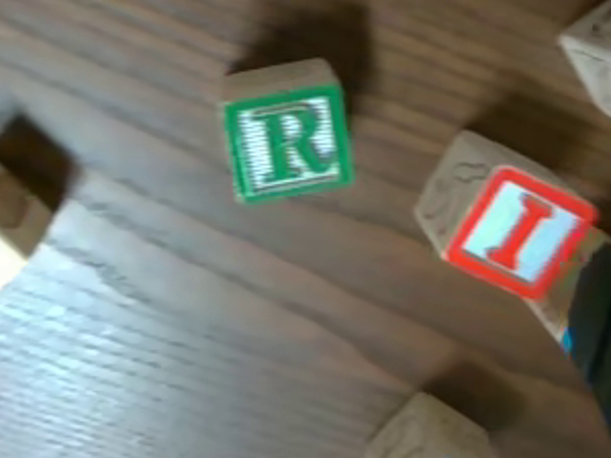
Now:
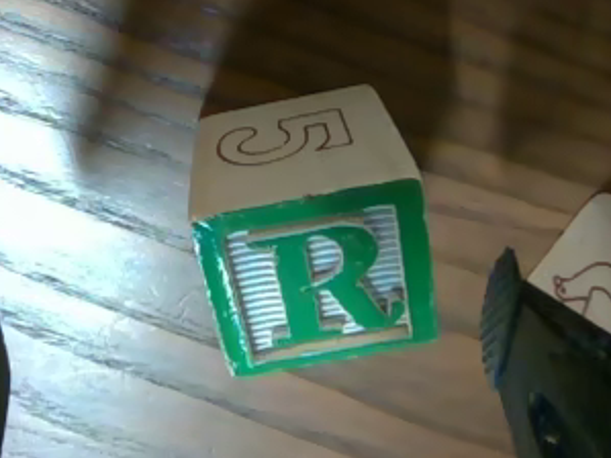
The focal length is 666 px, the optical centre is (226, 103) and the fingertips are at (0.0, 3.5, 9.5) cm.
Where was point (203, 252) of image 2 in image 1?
[226, 123]
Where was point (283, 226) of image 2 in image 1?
[268, 108]
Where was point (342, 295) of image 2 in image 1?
[301, 152]
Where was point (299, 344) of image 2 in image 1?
[277, 181]
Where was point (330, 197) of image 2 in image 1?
[293, 92]
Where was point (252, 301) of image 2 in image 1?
[252, 152]
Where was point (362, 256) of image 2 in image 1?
[311, 129]
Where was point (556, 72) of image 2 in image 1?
[430, 53]
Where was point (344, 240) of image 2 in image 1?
[301, 118]
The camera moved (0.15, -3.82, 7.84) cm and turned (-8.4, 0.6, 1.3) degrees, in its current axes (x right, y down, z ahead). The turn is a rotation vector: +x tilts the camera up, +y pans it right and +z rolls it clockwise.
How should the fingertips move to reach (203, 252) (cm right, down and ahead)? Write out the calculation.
Match in image 1: (226, 123)
Lens distortion: small
Corrected for the turn = (226, 123) rotated by (8.4, -0.6, -1.3) degrees = (218, 25)
Parallax in y = 25 - 252 = -227 px
Pixels from centre = 25 - 103 = -78 px
Depth = (focal length × move down - pixels from centre × move ahead) / parallax = (666 × (-3.82) - (-78) × 7.84) / (-227) = (-2544.12 - (-611.52)) / (-227) = -1932.6 / (-227) = 8.5 cm
Right of the camera = (x - centre x) × depth / focal length = (203 - 226) × 8.5 / 666 = -0.3 cm
Down from the camera = (y - centre y) × depth / focal length = (252 - 103) × 8.5 / 666 = 1.9 cm
From the fingertips = (right, down, depth) - fingertips = (-0.3, 1.9, 8.5) - (0.0, 3.5, 9.5) = (-0.3, -1.6, -1.0) cm
Between the fingers? no
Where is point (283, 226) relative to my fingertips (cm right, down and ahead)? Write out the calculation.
Match in image 1: (268, 108)
Lens distortion: small
Corrected for the turn = (268, 108) rotated by (8.4, -0.6, -1.3) degrees = (260, 9)
Parallax in y = 9 - 226 = -217 px
Pixels from centre = 9 - 103 = -94 px
Depth = (focal length × move down - pixels from centre × move ahead) / parallax = (666 × (-3.82) - (-94) × 7.84) / (-217) = (-2544.12 - (-736.96)) / (-217) = -1807.16 / (-217) = 8.3 cm
Right of the camera = (x - centre x) × depth / focal length = (283 - 226) × 8.3 / 666 = 0.7 cm
Down from the camera = (y - centre y) × depth / focal length = (226 - 103) × 8.3 / 666 = 1.5 cm
From the fingertips = (right, down, depth) - fingertips = (0.7, 1.5, 8.3) - (0.0, 3.5, 9.5) = (0.7, -2.0, -1.2) cm
Between the fingers? no
